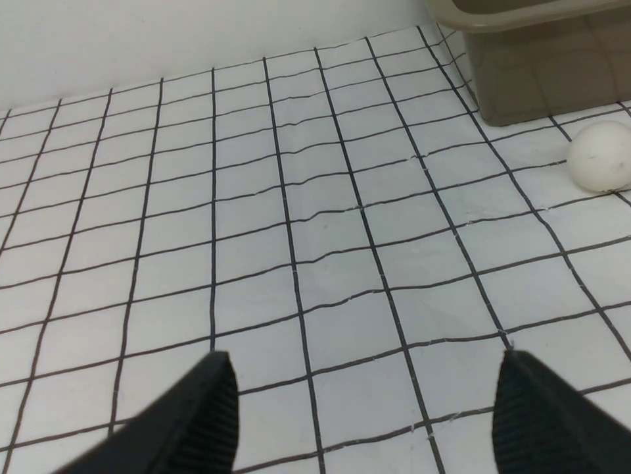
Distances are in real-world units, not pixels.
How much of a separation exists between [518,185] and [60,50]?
1.376ft

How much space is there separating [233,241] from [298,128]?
126mm

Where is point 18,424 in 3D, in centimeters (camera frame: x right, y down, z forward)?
(-14.3, 9.1, 29.6)

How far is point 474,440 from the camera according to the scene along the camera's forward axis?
0.244 metres

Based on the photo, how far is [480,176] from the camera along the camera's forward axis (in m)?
0.374

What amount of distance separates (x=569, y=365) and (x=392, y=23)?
393 mm

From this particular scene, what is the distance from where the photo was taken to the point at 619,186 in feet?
1.088

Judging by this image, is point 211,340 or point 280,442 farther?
point 211,340

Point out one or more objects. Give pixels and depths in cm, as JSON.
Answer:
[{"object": "box", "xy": [574, 72], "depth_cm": 37.9}]

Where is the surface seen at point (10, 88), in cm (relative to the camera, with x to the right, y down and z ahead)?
(-27.7, -13.5, 56.6)

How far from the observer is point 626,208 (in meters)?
0.327

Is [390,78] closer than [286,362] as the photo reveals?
No

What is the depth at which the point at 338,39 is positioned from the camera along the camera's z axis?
560 millimetres

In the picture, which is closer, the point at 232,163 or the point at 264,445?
the point at 264,445

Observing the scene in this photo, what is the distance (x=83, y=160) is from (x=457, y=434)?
14.24 inches

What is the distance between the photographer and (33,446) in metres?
0.285

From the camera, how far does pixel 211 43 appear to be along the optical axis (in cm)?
55.3

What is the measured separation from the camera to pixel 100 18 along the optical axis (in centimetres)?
53.4
